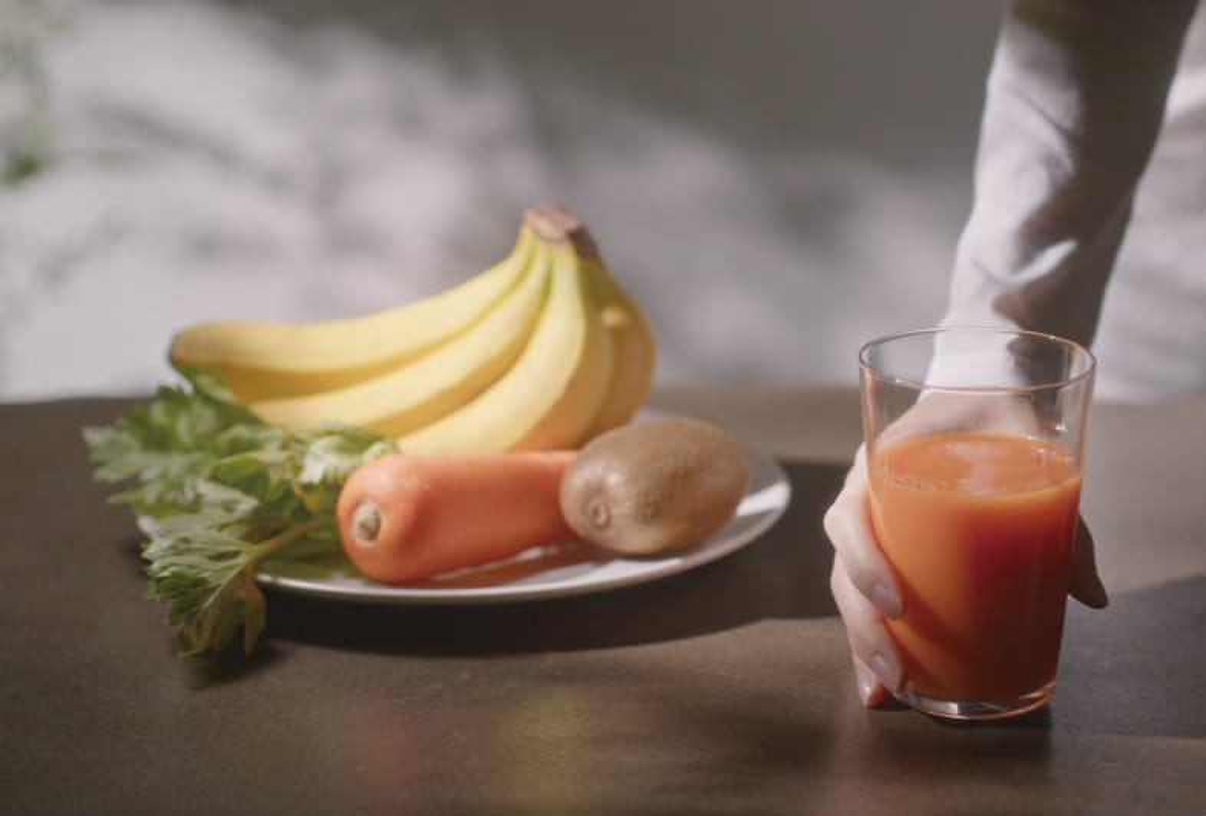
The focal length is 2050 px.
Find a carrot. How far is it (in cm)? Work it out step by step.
Location: (450, 513)
Edges: (339, 528), (557, 494)
Span in the image = sqrt((557 - 339)**2 + (528 - 494)**2) = 221 px
True span ~ 7.9 cm
Depth = focal length * true span / span in the image = 2050 * 7.9 / 221 = 73.3 cm
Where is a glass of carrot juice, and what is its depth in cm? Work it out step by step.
Location: (976, 506)
Edges: (973, 329), (982, 718)
Span in the image = sqrt((982 - 973)**2 + (718 - 329)**2) = 389 px
True span ~ 11.9 cm
Depth = focal length * true span / span in the image = 2050 * 11.9 / 389 = 62.7 cm
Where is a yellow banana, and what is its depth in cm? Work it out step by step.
Location: (344, 338)
Edges: (172, 362), (522, 273)
Span in the image = sqrt((522 - 172)**2 + (362 - 273)**2) = 361 px
True span ~ 15.3 cm
Depth = focal length * true span / span in the image = 2050 * 15.3 / 361 = 86.9 cm
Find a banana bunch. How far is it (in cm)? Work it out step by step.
Location: (456, 356)
Edges: (175, 361), (649, 333)
Span in the image = sqrt((649 - 175)**2 + (361 - 333)**2) = 475 px
True span ~ 19.7 cm
Depth = focal length * true span / span in the image = 2050 * 19.7 / 475 = 85.0 cm
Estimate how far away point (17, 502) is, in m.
0.84
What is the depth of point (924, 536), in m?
0.62
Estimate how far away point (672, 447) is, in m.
0.74
